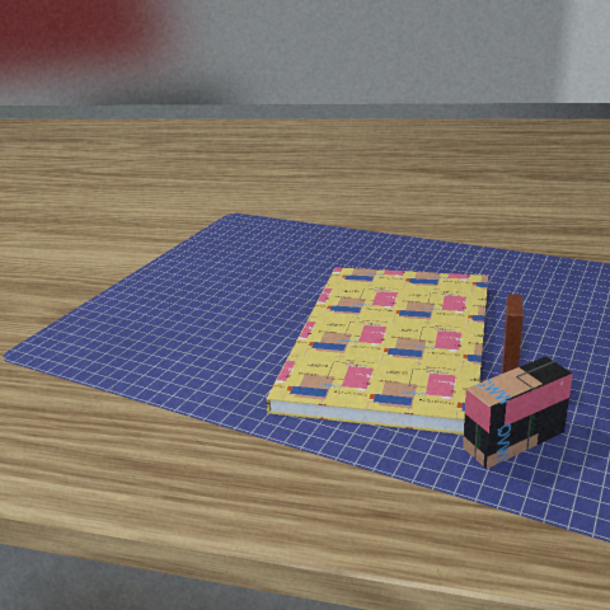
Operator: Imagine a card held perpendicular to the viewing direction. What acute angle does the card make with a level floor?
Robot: 61 deg.
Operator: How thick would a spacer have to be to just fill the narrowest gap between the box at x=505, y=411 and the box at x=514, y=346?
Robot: 30 mm.
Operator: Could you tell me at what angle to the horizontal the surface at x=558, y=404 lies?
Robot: 90 deg.
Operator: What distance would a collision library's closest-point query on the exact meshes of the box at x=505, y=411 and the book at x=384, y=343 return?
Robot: 6 mm.
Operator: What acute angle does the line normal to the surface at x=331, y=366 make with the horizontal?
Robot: 90 deg.
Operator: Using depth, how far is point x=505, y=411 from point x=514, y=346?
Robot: 81 mm.
